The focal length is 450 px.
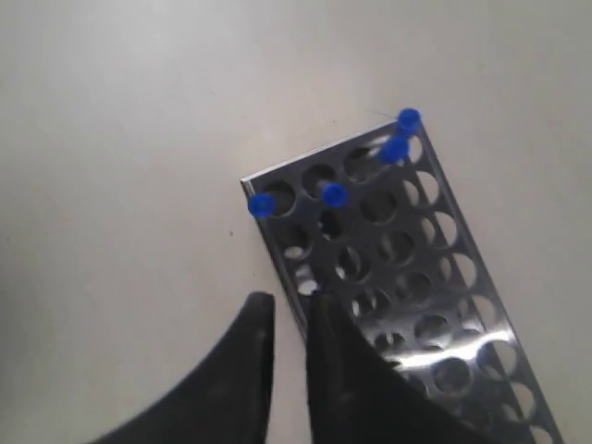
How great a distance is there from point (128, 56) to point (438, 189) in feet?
0.824

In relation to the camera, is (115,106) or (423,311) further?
(115,106)

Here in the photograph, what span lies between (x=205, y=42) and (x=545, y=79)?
10.37 inches

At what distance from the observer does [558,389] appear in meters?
0.333

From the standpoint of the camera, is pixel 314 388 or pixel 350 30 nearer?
pixel 314 388

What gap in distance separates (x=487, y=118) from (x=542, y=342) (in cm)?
17.0

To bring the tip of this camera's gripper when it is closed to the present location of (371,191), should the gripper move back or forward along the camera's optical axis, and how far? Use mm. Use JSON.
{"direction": "forward", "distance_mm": 136}

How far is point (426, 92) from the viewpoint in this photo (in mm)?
352

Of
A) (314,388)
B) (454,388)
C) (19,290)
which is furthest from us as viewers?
(19,290)

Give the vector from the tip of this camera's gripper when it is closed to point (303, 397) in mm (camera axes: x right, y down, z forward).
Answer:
(7, 108, 209)

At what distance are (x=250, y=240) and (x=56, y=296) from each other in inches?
5.64

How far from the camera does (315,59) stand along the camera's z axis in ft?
1.160

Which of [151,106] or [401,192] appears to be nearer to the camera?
[401,192]

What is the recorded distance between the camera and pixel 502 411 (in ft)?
0.822

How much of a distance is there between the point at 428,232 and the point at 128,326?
0.720ft

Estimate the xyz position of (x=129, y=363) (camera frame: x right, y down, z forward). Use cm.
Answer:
(-11.7, 11.5, 32.6)

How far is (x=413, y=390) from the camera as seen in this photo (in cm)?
7.3

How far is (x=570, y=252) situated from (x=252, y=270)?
236 mm

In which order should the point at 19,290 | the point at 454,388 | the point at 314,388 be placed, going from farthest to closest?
the point at 19,290
the point at 454,388
the point at 314,388

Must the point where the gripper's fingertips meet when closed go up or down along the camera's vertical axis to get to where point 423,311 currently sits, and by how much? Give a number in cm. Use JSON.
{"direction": "down", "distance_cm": 2.9}

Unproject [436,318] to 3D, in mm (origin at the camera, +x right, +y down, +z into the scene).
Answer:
(79, 65, 256)

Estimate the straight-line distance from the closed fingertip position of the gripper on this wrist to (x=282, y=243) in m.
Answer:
0.133

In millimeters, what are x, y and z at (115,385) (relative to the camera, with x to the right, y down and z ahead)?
(-126, 129, 324)

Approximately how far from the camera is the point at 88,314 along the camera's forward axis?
1.078ft

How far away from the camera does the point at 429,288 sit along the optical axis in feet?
0.841

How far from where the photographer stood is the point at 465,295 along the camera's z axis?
0.255 meters

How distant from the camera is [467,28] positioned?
35.8 centimetres
